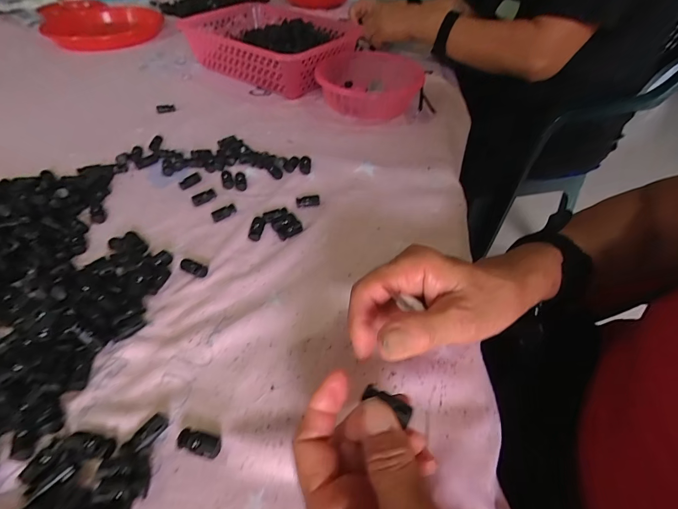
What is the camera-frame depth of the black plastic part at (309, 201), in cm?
40.8
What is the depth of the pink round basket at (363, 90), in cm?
58.6
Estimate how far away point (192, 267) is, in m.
0.324
